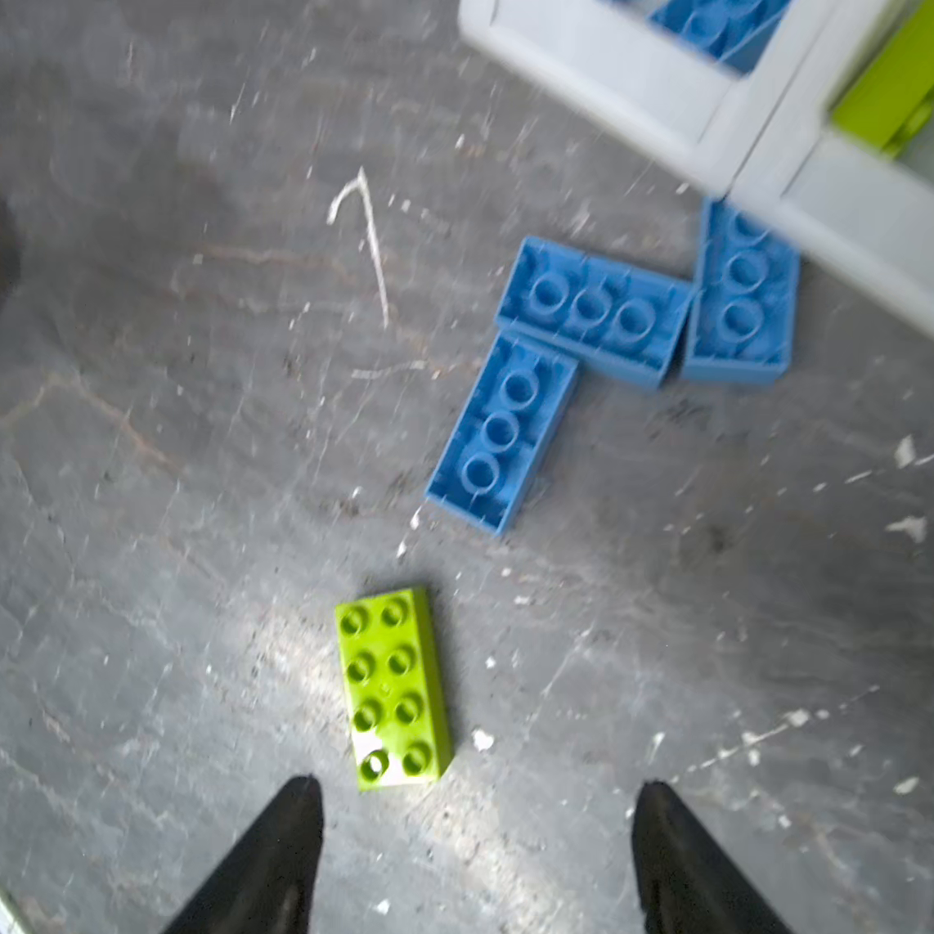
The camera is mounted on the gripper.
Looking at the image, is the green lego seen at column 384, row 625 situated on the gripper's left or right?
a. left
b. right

a

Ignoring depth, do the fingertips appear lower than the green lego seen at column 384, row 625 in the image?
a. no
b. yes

b

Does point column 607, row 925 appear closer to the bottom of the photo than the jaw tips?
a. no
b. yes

b

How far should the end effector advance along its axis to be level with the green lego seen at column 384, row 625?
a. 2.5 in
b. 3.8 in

b

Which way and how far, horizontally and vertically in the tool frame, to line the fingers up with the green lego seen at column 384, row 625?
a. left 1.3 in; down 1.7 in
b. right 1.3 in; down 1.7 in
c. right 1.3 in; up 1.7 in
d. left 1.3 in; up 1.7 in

a

